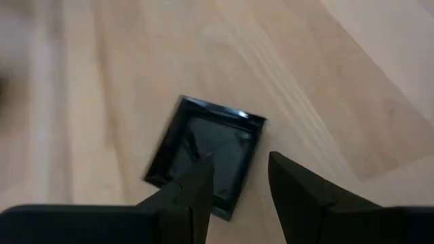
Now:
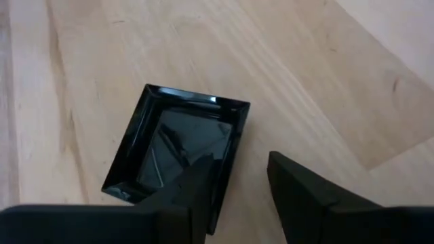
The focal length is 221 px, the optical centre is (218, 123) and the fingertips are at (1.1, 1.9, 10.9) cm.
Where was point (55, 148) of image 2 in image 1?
[101, 140]
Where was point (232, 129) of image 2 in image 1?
[251, 138]
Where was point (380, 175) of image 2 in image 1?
[373, 186]
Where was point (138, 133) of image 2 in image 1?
[173, 135]
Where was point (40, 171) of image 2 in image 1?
[88, 160]
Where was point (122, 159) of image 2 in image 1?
[159, 155]
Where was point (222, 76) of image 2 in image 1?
[244, 92]
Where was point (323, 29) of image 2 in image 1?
[336, 58]
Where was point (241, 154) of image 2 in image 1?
[257, 160]
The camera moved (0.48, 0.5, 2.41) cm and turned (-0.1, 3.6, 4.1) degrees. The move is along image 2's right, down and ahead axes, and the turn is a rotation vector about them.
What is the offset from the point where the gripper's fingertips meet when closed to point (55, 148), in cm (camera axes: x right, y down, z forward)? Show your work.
In image 1: (101, 140)
Lens distortion: small
Corrected for the turn = (101, 140) rotated by (0.1, -3.6, -4.1) degrees = (84, 149)
Parallax in x = 84 − 55 = 29 px
Pixels from centre = 84 − 218 = -134 px
Depth = (focal length × move right − pixels from centre × move ahead) ÷ parallax = (221 × 0.48 − (-134) × 2.41) ÷ 29 = (106.08 − (-322.94)) ÷ 29 = 429.02 ÷ 29 = 14.8 cm
Right of the camera = (x − centre x) × depth ÷ focal length = (55 − 218) × 14.8 ÷ 221 = -10.9 cm
Down from the camera = (y − centre y) × depth ÷ focal length = (148 − 123) × 14.8 ÷ 221 = 1.7 cm
From the fingertips = (right, down, depth) − fingertips = (-10.9, 1.7, 14.8) − (1.1, 1.9, 10.9) = (-12.0, -0.2, 3.9) cm
If I closed now, would that point be between the fingertips? no
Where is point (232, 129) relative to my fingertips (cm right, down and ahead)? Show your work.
In image 1: (251, 138)
Lens distortion: small
Corrected for the turn = (251, 138) rotated by (0.1, -3.6, -4.1) degrees = (238, 136)
Parallax in y = 136 − 129 = 7 px, too small to triangulate
Depth ≈ 11.2 cm
Right of the camera = (x − centre x) × depth ÷ focal length = (232 − 218) × 11.2 ÷ 221 = 0.7 cm
Down from the camera = (y − centre y) × depth ÷ focal length = (129 − 123) × 11.2 ÷ 221 = 0.3 cm
From the fingertips = (right, down, depth) − fingertips = (0.7, 0.3, 11.2) − (1.1, 1.9, 10.9) = (-0.4, -1.6, 0.3) cm
If I closed now, would that point be between the fingertips? maybe
